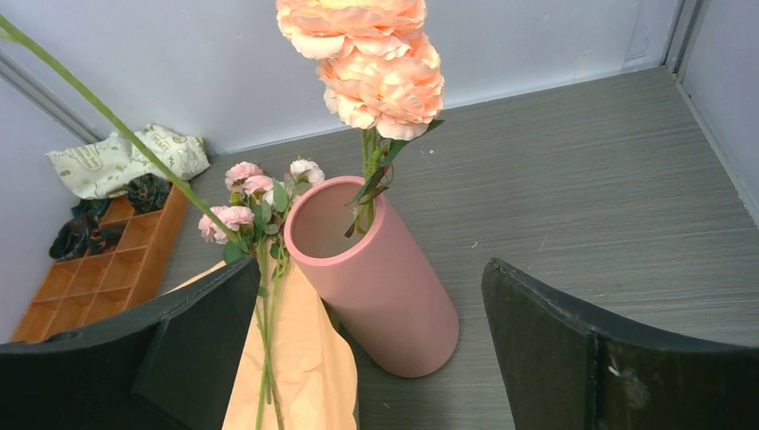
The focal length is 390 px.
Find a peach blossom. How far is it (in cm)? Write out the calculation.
Location: (328, 27)
Edge pixels: (280, 29), (417, 29)
Size in pixels = 417 − 280 = 137 px
True size ≈ 7.3 cm
Depth = focal length × true size / size in pixels = 390 × 7.3 / 137 = 20.8 cm
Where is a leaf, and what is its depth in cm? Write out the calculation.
Location: (280, 193)
Edge pixels: (280, 183), (282, 212)
Size in pixels = √((282 − 280)² + (212 − 183)²) = 29 px
True size ≈ 5.0 cm
Depth = focal length × true size / size in pixels = 390 × 5.0 / 29 = 67.2 cm
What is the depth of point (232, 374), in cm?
12.5
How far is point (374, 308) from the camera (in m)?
0.330
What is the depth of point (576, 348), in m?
0.081
